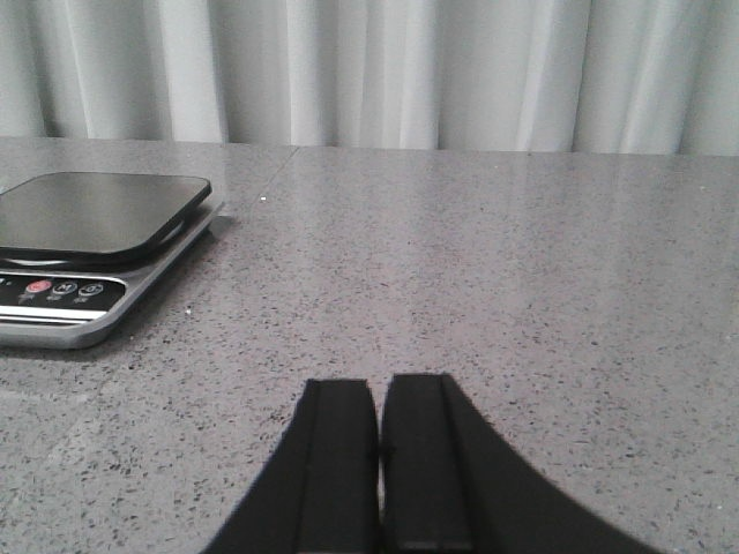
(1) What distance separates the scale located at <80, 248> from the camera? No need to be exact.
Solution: Around 32 centimetres
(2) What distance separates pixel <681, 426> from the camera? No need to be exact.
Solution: Around 24 centimetres
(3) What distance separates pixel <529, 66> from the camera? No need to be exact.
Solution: Around 66 centimetres
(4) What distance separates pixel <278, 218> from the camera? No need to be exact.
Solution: Around 47 centimetres
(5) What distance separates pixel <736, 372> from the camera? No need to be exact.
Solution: Around 28 centimetres
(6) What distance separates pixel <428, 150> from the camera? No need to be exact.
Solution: Around 69 centimetres
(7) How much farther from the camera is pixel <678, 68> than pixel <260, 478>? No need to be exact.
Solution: Around 56 centimetres
